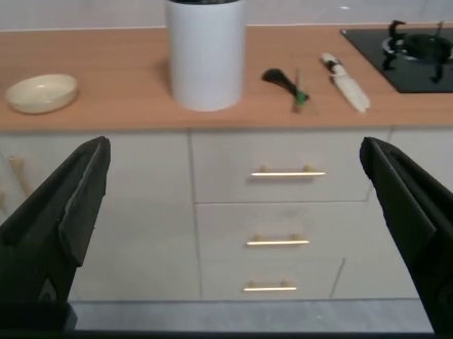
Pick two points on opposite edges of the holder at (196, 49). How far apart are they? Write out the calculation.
True span ~ 13.3 cm
Edges: (170, 49), (245, 49)
Span in pixels = 245 - 170 = 75 px
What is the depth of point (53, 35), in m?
1.03
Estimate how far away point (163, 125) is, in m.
0.59
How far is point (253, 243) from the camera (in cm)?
80.5
